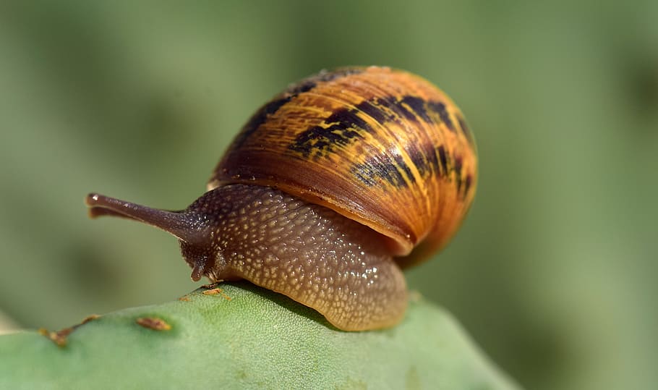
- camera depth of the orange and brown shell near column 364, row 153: 108 mm
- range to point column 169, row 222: 108 mm
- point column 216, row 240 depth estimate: 109 mm
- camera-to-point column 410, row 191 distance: 111 mm
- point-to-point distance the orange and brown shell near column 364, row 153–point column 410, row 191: 8 mm
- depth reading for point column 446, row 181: 117 mm
